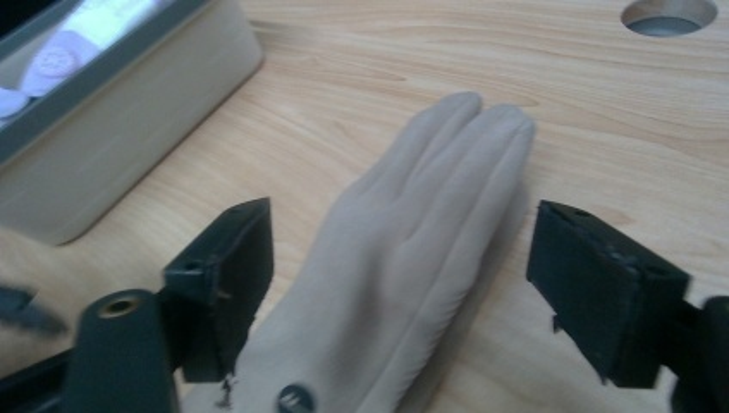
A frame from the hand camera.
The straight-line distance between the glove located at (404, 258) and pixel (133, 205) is 0.236 meters.
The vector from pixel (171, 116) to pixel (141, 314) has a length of 0.283 meters.
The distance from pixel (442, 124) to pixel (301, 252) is 0.107 meters.
